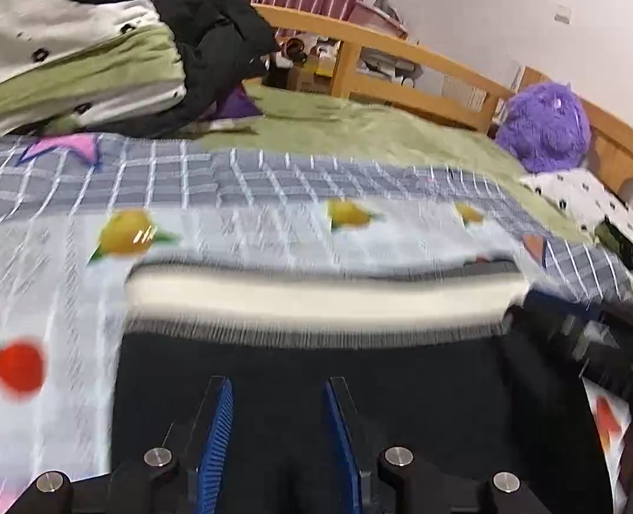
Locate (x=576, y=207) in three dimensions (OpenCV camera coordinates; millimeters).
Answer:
(762, -163, 859)

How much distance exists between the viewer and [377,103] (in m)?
1.093

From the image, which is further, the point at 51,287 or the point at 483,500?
the point at 51,287

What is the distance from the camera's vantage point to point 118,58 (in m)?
0.399

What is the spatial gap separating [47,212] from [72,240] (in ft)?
0.245

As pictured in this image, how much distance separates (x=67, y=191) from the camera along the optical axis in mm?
360

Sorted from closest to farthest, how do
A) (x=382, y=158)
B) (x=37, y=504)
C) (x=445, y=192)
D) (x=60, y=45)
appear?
(x=37, y=504) → (x=60, y=45) → (x=445, y=192) → (x=382, y=158)

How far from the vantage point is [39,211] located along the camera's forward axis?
31.0 cm

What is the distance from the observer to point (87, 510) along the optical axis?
0.051 m

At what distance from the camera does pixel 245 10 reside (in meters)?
0.598

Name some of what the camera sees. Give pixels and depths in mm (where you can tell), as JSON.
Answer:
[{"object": "black jacket", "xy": [218, 38], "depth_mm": 561}, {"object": "purple plush toy", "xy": [546, 124], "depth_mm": 1050}, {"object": "rolled white-and-green quilt", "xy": [5, 44]}, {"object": "wooden rail", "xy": [431, 62], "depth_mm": 1035}]

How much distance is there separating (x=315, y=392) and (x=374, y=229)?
266mm

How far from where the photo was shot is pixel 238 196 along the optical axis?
42.0 cm

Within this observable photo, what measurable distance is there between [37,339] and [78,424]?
0.261ft

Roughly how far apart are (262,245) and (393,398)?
202 mm

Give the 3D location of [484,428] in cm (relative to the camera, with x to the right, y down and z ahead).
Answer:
(10.7, 10.1, 19.0)

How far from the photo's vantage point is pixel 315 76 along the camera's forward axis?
5.333 feet
